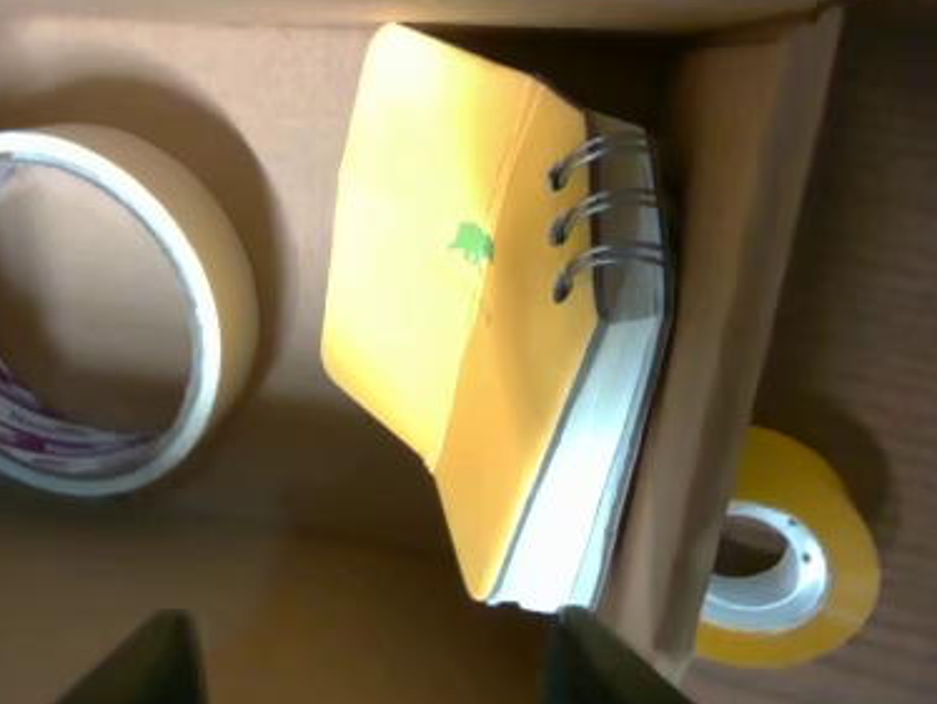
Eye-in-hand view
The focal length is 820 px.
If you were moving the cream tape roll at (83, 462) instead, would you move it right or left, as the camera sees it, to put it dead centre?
Right.
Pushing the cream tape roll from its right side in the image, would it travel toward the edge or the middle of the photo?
The edge.
